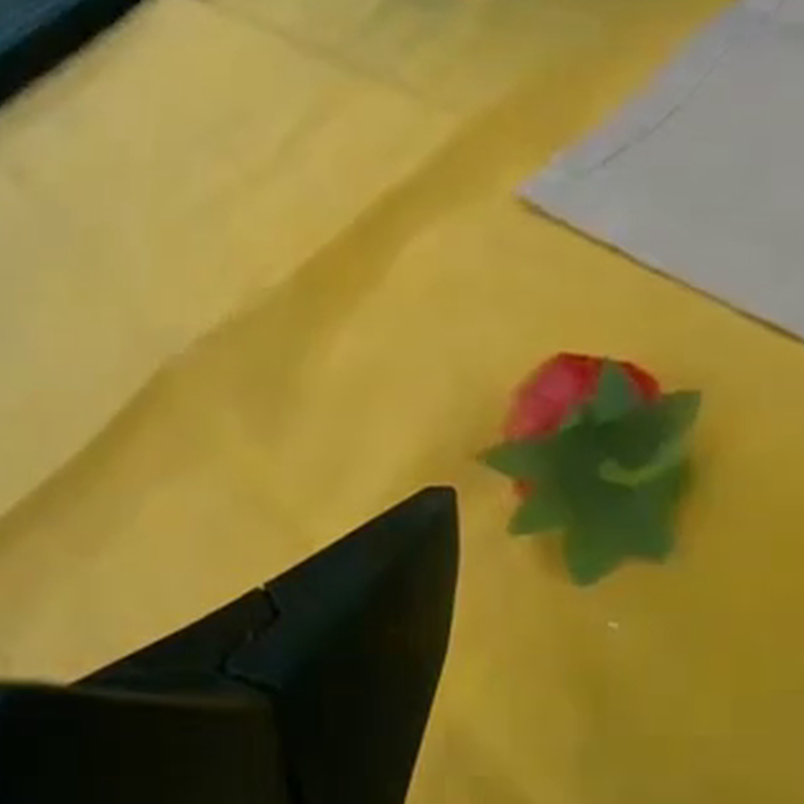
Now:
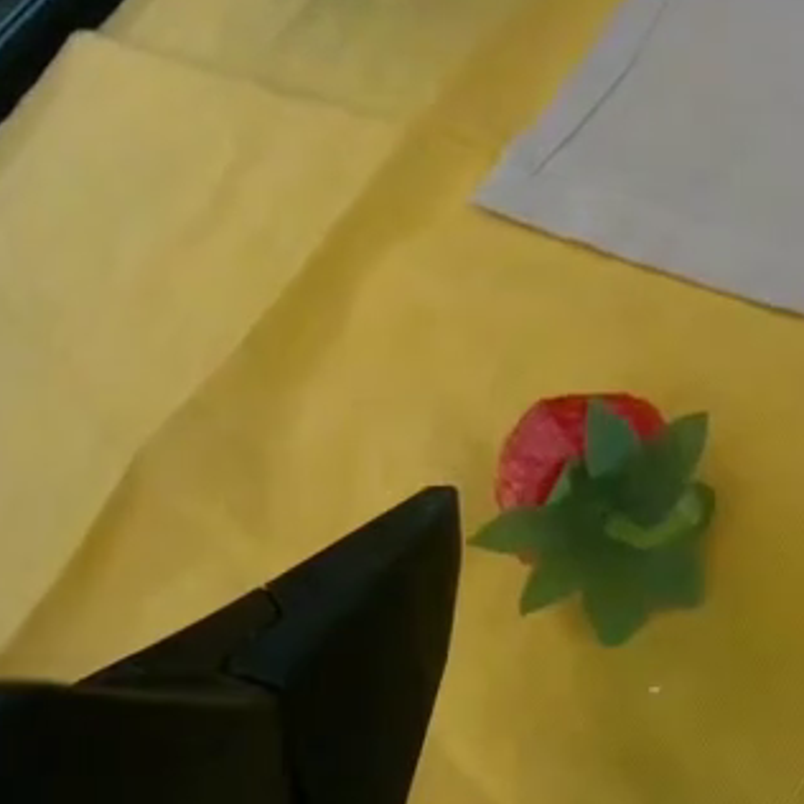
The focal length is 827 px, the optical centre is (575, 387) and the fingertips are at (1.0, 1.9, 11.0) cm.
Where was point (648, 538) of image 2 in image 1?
[635, 477]
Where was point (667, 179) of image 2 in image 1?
[695, 202]
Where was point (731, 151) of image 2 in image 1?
[755, 188]
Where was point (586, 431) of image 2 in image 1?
[597, 383]
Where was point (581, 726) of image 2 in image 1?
[551, 659]
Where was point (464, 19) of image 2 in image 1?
[535, 38]
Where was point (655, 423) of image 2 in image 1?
[654, 391]
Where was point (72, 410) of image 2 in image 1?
[107, 315]
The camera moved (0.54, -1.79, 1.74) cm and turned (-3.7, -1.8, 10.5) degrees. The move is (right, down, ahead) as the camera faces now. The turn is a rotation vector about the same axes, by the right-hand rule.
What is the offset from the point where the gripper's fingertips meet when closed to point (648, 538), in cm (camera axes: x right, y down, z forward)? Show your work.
Match in image 1: (635, 477)
Lens distortion: small
Without the rotation = (635, 477) rotated by (3.7, 1.8, -10.5) degrees = (671, 409)
Parallax in y = 409 - 538 = -129 px
Pixels from centre = 409 - 387 = 22 px
Depth = (focal length · move down - pixels from centre · move ahead) / parallax = (827 · (-1.79) - 22 · 1.74) / (-129) = (-1480.33 - 38.28) / (-129) = -1518.61 / (-129) = 11.8 cm
Right of the camera = (x - centre x) · depth / focal length = (648 - 575) · 11.8 / 827 = 1.0 cm
Down from the camera = (y - centre y) · depth / focal length = (538 - 387) · 11.8 / 827 = 2.2 cm
Offset = (right, down, depth) - fingertips = (1.0, 2.2, 11.8) - (1.0, 1.9, 11.0) = (0.0, 0.3, 0.8) cm
Would closing now pinch that exact spot? maybe
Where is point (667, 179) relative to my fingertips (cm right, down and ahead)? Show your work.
Match in image 1: (695, 202)
Lens distortion: small
Without the rotation = (695, 202) rotated by (3.7, 1.8, -10.5) degrees = (682, 123)
Parallax in y = 123 - 179 = -56 px
Pixels from centre = 123 - 387 = -264 px
Depth = (focal length · move down - pixels from centre · move ahead) / parallax = (827 · (-1.79) - (-264) · 1.74) / (-56) = (-1480.33 - (-459.36)) / (-56) = -1020.97 / (-56) = 18.2 cm
Right of the camera = (x - centre x) · depth / focal length = (667 - 575) · 18.2 / 827 = 2.0 cm
Down from the camera = (y - centre y) · depth / focal length = (179 - 387) · 18.2 / 827 = -4.6 cm
Offset = (right, down, depth) - fingertips = (2.0, -4.6, 18.2) - (1.0, 1.9, 11.0) = (1.0, -6.5, 7.2) cm
Would closing now pinch that exact spot? no
